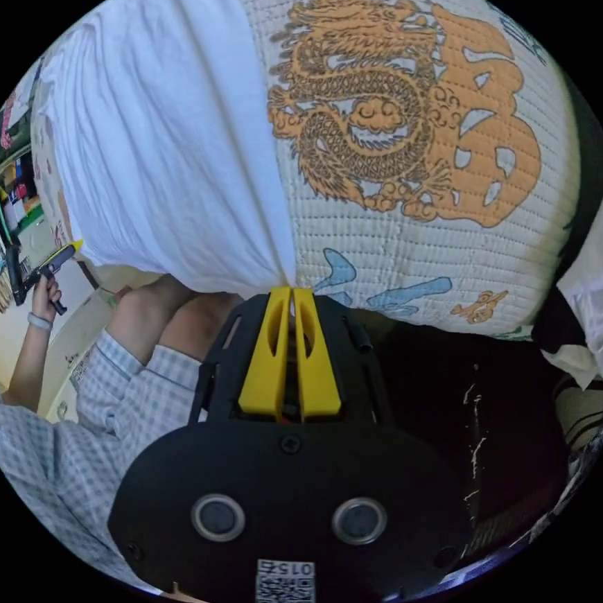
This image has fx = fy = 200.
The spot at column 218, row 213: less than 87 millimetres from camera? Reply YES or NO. NO
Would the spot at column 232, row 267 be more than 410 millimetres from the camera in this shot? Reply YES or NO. NO
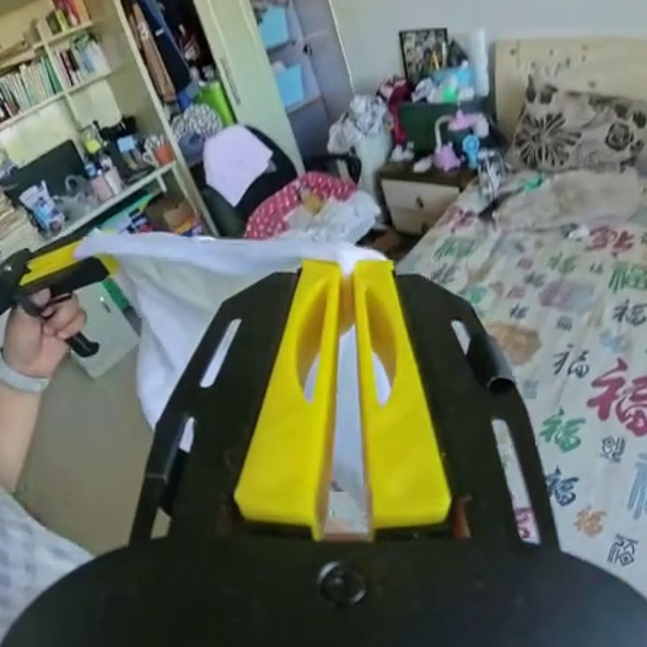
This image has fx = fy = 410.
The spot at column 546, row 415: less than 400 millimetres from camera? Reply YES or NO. NO
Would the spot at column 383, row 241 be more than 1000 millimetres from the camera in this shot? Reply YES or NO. YES
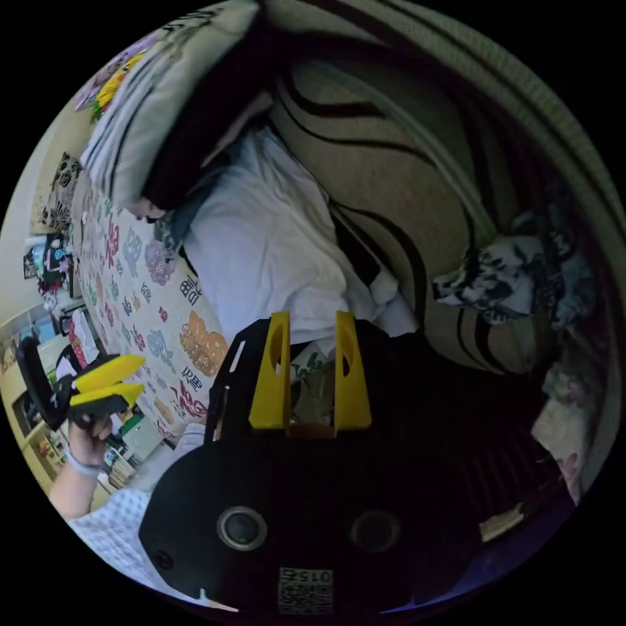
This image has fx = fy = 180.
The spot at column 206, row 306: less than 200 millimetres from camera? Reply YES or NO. NO
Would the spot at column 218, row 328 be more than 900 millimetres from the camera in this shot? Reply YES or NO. NO
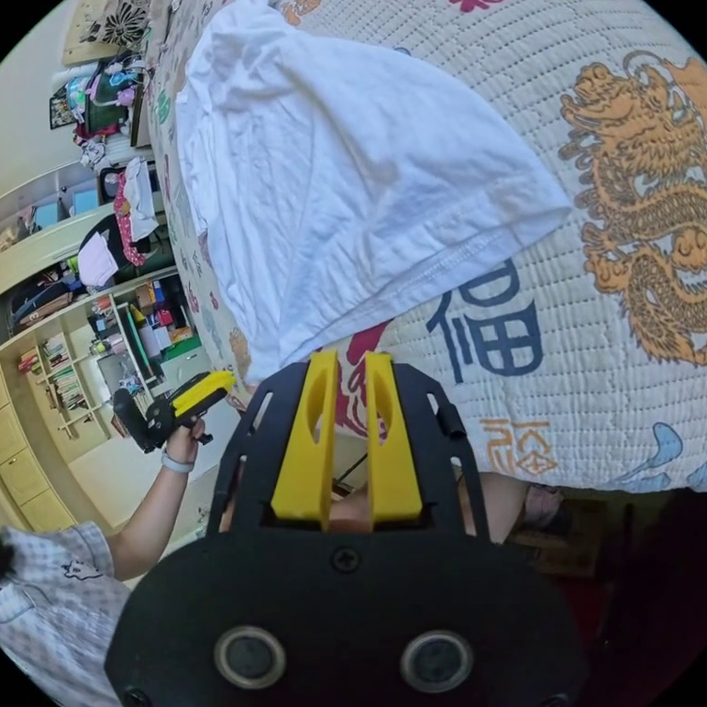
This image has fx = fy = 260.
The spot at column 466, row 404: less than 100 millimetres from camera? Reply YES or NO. NO
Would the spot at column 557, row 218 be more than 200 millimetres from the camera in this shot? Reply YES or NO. NO
